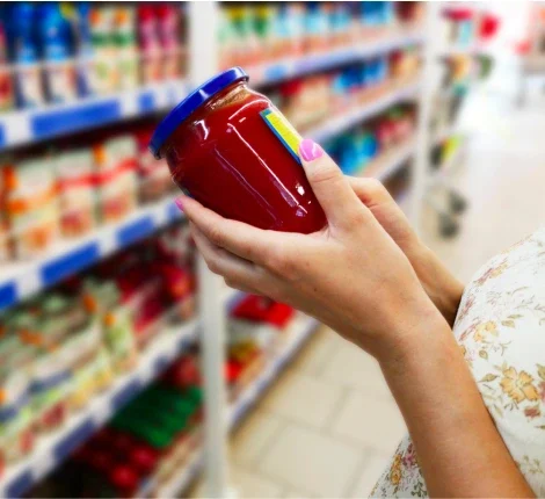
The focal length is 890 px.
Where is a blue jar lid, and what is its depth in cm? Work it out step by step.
Location: (193, 106)
Opposite edges: (149, 146), (238, 66)
Span in the image = sqrt((238 - 149)^2 + (146 - 66)^2) = 120 px
Actual span: about 7.8 cm
Depth = focal length * actual span / span in the image = 890 * 7.8 / 120 = 57.9 cm
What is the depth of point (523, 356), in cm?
51.7
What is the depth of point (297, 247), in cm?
52.7
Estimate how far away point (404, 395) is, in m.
0.511
